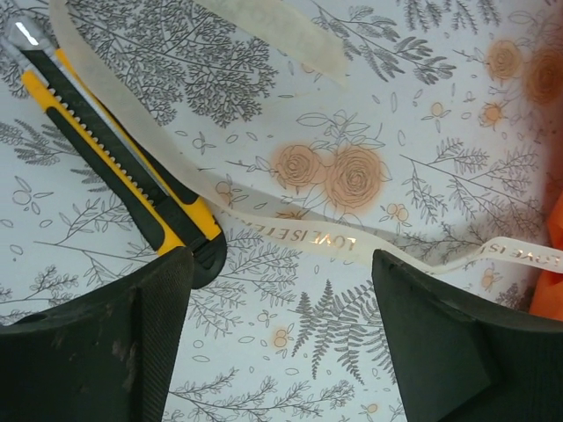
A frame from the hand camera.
Keeping the yellow-and-black utility knife located at (169, 213) where it is, which way must the printed ribbon located at (335, 241) be moved to reach it, right or left?
left

If the gripper moves 3 cm straight forward, do its fingertips overshoot the position level with the printed ribbon located at (335, 241)?
no

